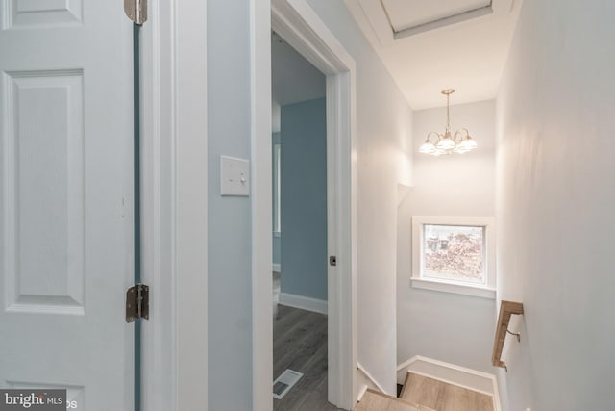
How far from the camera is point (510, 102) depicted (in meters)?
2.10

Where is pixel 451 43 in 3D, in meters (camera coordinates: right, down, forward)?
(1.15, -1.30, 2.17)

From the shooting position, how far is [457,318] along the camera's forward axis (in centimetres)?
349

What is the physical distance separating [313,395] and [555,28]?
2.24 metres

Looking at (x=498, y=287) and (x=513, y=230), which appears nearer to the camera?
(x=513, y=230)

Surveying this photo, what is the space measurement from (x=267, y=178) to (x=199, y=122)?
0.32 metres

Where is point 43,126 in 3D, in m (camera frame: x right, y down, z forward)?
(-0.65, -0.20, 0.67)

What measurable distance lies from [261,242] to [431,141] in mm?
3527

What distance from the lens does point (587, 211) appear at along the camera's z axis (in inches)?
29.4

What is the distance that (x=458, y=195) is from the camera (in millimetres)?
3572

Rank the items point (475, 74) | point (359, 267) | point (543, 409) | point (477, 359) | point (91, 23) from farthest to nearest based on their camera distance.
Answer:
point (477, 359)
point (475, 74)
point (359, 267)
point (543, 409)
point (91, 23)

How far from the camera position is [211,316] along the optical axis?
0.80 metres

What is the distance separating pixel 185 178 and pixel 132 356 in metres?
0.46

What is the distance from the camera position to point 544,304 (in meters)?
1.13

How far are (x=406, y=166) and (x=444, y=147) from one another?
0.52 meters

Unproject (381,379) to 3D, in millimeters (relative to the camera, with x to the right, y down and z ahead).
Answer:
(653, 1545, 2400)

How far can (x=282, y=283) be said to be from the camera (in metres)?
3.60

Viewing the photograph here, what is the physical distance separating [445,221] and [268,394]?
3.36m

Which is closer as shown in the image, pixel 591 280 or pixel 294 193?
pixel 591 280

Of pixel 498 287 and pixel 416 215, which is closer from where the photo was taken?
pixel 498 287

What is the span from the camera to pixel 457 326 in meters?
3.48

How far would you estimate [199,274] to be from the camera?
29.1 inches

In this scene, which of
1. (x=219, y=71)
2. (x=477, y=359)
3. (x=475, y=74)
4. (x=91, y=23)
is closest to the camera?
(x=91, y=23)
